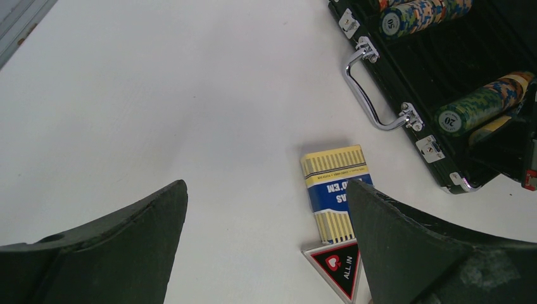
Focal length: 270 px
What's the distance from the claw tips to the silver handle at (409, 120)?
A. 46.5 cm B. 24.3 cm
B
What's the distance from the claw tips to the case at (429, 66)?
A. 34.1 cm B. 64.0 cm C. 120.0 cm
A
